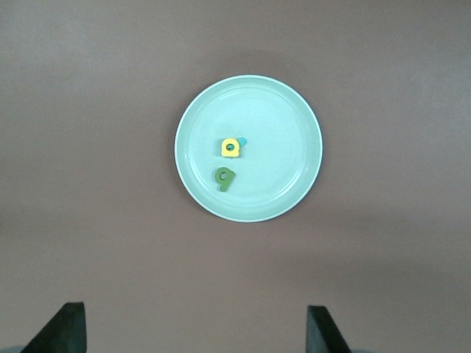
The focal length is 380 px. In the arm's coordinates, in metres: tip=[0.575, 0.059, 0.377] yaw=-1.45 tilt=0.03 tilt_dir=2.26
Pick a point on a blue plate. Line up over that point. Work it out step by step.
Blue plate: at (257, 109)
Where the gripper would land: (221, 183)
Offset right in the image ≈ 0.050 m
Offset up in the image ≈ 0.103 m
Image right, in the arm's axes = (cos(yaw), sin(yaw)) = (cos(-1.45), sin(-1.45)) = (0.121, -0.993)
Image up, in the arm's axes = (-sin(yaw), cos(yaw)) = (0.993, 0.121)
Move = offset right * image right + offset up * image up = 0.050 * (0.121, -0.993) + 0.103 * (0.993, 0.121) = (0.108, -0.037) m
New position = tip + move = (0.575, 0.059) + (0.108, -0.037) = (0.683, 0.022) m
Length of the move = sqrt(0.108^2 + (-0.037)^2) = 0.114 m
Lined up before the move (within 0.02 m)? 0.114 >= 0.02, so no
